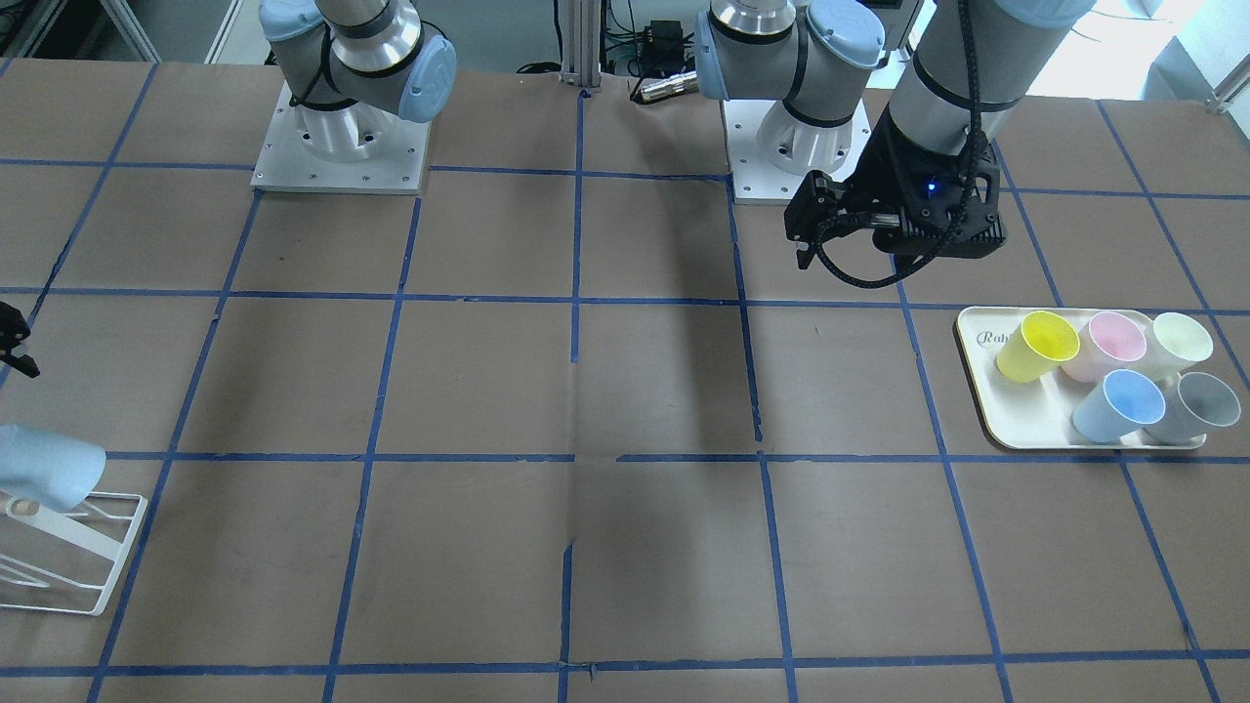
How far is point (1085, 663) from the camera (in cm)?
76.3
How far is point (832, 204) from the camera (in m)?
0.544
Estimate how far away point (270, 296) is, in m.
0.947
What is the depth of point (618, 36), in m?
2.288
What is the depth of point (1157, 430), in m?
0.887
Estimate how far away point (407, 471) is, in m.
0.834
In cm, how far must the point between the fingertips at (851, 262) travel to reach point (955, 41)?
24.5
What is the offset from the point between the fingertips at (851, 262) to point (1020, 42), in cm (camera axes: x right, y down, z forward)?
1.6, -9.1, -24.3
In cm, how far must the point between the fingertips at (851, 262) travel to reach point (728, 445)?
32.3
